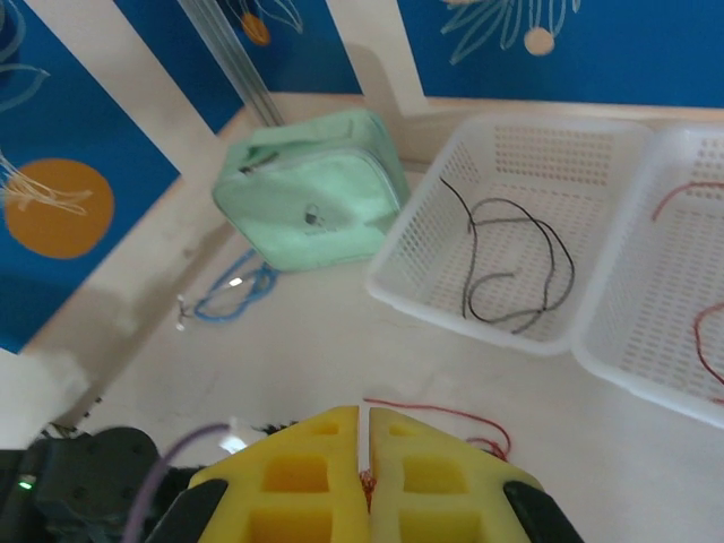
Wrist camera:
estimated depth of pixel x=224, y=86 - 883 mm
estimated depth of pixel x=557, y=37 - 532 mm
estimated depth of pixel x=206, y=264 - 878 mm
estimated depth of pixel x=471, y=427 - 522 mm
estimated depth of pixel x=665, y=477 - 429 mm
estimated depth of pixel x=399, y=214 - 630 mm
